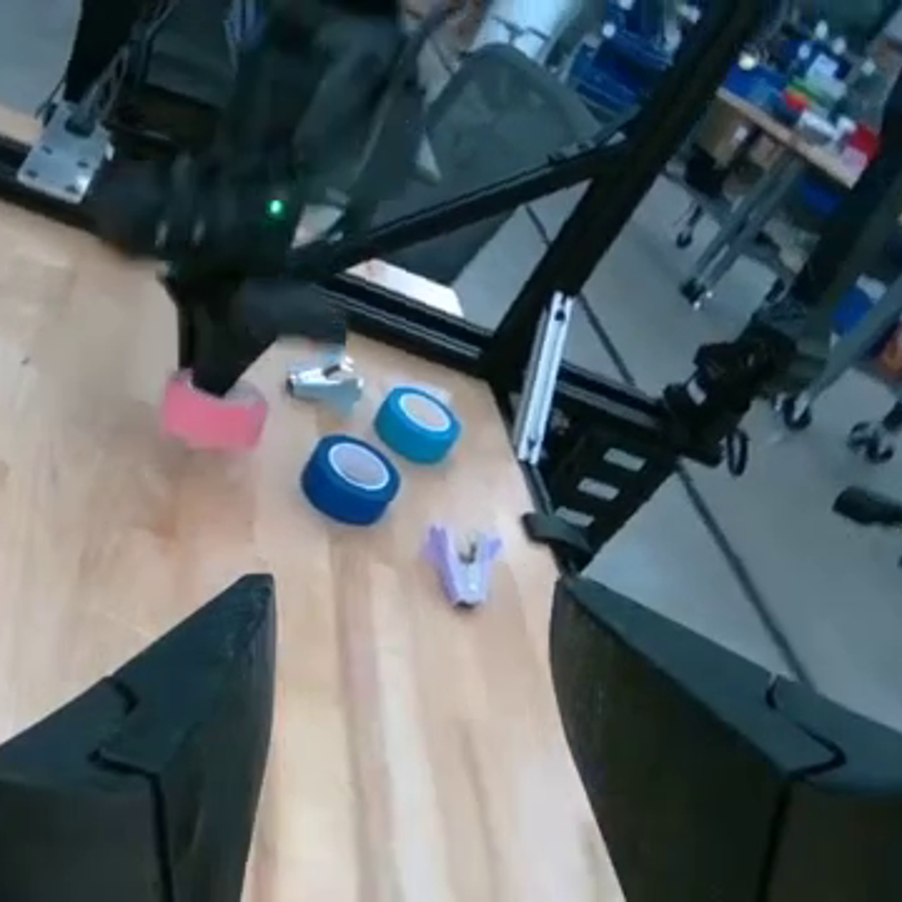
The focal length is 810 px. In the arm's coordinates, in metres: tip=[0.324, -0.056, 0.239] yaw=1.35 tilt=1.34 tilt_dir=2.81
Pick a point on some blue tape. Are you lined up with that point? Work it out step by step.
Blue tape: at (352, 474)
Going straight down, the gripper lands: below the image
Offset right in the image ≈ 0.093 m
Offset up in the image ≈ 0.339 m
Image right, in the arm's axes = (cos(yaw), sin(yaw)) = (cos(1.35), sin(1.35)) = (0.219, 0.976)
Image up, in the arm's axes = (-sin(yaw), cos(yaw)) = (-0.976, 0.219)
Move = offset right × image right + offset up × image up = 0.093 × (0.219, 0.976) + 0.339 × (-0.976, 0.219) = (-0.310, 0.165) m
Target = tip + move = (0.324, -0.056) + (-0.310, 0.165) = (0.014, 0.109) m
Length of the move = √((-0.310)² + 0.165²) = 0.351 m
Lined up (within 0.02 m)? 0.351 ≥ 0.02, so no
